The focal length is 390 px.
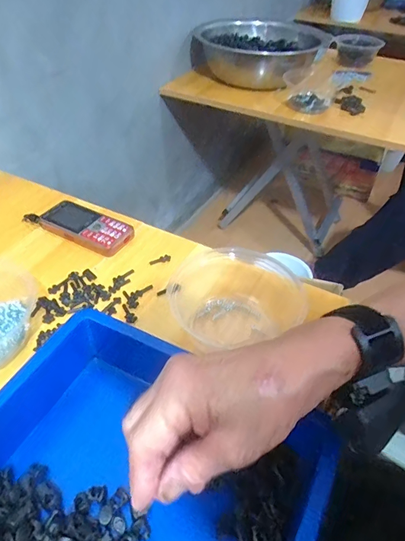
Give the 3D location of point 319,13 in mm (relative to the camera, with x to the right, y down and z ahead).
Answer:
(516, -1132, 1722)

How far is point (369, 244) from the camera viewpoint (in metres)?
0.963

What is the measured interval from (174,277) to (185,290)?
0.023 m

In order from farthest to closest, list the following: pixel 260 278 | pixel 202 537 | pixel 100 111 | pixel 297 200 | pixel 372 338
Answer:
pixel 297 200 > pixel 100 111 > pixel 260 278 > pixel 202 537 > pixel 372 338

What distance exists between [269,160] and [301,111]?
457mm

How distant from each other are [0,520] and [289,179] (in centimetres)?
113.8

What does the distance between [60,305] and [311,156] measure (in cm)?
131.0

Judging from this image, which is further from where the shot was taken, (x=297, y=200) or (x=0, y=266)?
(x=297, y=200)

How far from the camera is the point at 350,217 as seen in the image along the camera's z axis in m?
1.460

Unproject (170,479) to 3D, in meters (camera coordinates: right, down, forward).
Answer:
(-0.020, 0.131, 0.245)

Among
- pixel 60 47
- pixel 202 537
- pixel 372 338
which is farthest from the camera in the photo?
pixel 60 47

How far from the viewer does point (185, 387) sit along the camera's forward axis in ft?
0.740

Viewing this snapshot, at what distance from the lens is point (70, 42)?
2.364ft

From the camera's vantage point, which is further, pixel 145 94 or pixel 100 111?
pixel 145 94

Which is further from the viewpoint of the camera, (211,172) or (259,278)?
(211,172)

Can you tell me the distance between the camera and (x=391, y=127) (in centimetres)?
84.8

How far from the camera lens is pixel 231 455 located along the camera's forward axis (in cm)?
22.5

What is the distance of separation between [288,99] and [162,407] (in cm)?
91.2

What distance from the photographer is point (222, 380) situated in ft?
0.751

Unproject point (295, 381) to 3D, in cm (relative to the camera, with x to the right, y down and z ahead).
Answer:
(5.6, 6.6, 23.4)

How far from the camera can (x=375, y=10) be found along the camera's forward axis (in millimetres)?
1729

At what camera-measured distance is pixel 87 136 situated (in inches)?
33.60

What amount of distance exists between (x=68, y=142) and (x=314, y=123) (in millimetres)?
544
